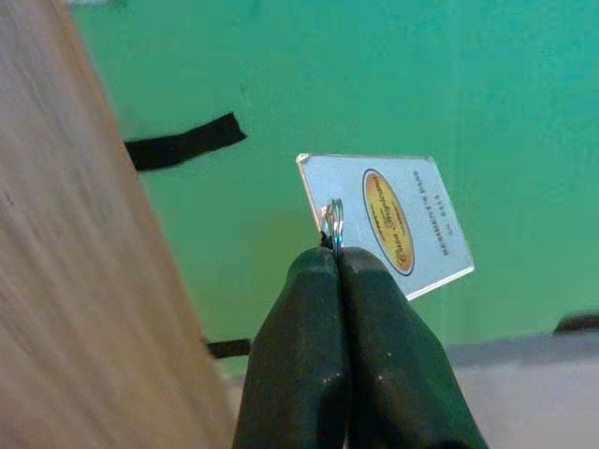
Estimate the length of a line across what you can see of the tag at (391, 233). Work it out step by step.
Real span: about 5.5 cm
Edge pixels: (361, 156), (415, 296)
Span in the image = sqrt((415 - 361)^2 + (296 - 156)^2) = 150 px
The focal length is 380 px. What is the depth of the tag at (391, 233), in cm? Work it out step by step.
Depth = focal length * real span / span in the image = 380 * 5.5 / 150 = 13.9 cm
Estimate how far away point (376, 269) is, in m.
0.079
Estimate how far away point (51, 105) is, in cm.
35.4
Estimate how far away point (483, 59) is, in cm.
18.4
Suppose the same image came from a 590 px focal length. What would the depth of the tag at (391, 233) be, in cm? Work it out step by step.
Depth = focal length * real span / span in the image = 590 * 5.5 / 150 = 21.6 cm
